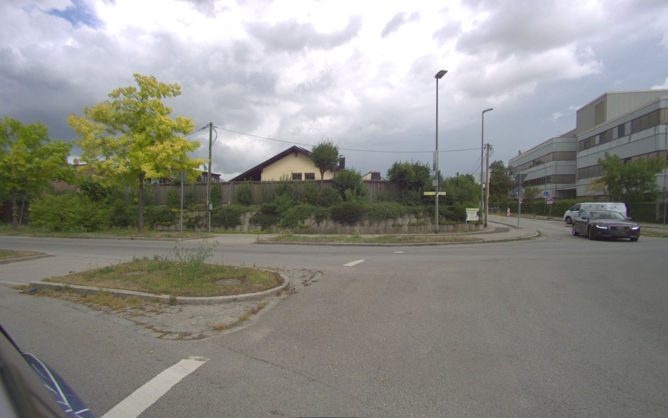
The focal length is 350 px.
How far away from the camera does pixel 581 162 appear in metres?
55.0

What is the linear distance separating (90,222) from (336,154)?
13505mm

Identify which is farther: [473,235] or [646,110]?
[646,110]

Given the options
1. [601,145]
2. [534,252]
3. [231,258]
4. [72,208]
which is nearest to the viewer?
[231,258]

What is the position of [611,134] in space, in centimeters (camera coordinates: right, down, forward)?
(3796, -955, 4662)

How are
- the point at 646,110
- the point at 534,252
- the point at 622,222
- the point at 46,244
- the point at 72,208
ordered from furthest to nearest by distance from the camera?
the point at 646,110 → the point at 72,208 → the point at 622,222 → the point at 46,244 → the point at 534,252

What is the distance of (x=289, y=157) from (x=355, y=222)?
22.9m

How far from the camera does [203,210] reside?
75.7ft

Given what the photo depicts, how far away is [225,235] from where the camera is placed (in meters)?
16.9

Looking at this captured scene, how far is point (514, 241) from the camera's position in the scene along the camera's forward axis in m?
15.0

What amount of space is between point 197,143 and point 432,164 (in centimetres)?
1203

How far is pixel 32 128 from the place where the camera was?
19.4 meters

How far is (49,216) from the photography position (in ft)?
57.6

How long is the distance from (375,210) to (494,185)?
4769 cm

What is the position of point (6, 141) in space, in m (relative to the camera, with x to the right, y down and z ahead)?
(-17.27, -3.42, 18.60)

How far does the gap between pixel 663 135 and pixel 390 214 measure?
1453 inches

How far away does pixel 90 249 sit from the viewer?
1106 centimetres

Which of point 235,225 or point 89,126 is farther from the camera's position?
point 235,225

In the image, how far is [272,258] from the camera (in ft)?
29.8

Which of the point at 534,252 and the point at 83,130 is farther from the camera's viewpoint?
the point at 83,130

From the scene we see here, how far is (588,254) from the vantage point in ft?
33.3

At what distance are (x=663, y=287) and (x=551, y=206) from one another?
47524mm

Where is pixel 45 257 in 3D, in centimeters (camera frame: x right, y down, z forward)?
(-746, 127, 914)
